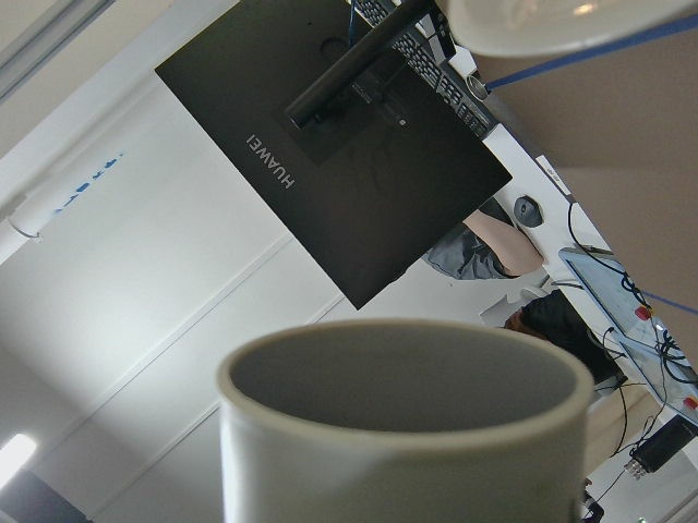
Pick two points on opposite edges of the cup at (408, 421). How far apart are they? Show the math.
True size ≈ 7.4 cm
Edges: (221, 421), (585, 421)
Size in the image = 585 - 221 = 364 px
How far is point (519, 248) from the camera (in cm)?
146.6
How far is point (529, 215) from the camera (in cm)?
127.6
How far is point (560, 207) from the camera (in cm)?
113.3
